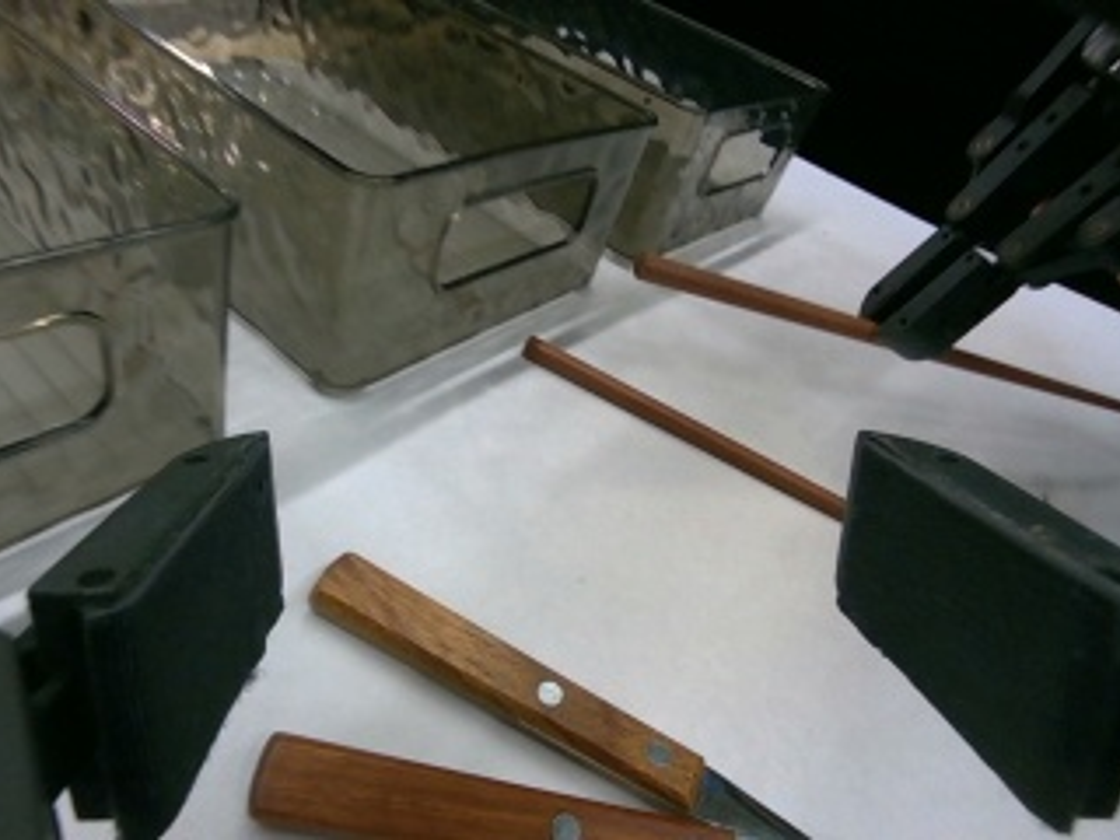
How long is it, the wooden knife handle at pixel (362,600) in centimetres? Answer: About 9.7 cm
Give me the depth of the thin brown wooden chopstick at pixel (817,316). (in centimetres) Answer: About 26.8 cm
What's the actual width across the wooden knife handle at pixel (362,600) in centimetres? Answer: About 1.4 cm
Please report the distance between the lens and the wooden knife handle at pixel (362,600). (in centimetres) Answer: About 18.0 cm
